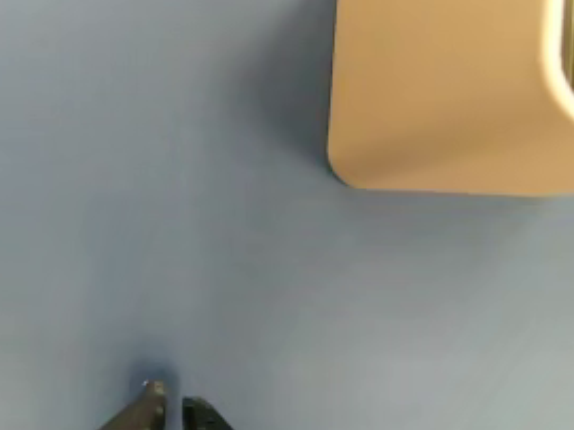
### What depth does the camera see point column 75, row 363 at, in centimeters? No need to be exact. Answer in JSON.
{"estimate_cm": 14}

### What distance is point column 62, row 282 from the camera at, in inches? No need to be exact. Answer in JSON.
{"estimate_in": 5}

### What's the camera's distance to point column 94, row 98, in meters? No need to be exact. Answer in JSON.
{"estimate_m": 0.15}

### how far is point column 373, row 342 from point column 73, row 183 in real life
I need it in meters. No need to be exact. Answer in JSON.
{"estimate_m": 0.10}

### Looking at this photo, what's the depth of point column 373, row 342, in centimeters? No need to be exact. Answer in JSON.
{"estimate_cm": 16}

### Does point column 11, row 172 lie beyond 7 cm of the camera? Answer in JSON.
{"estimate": true}

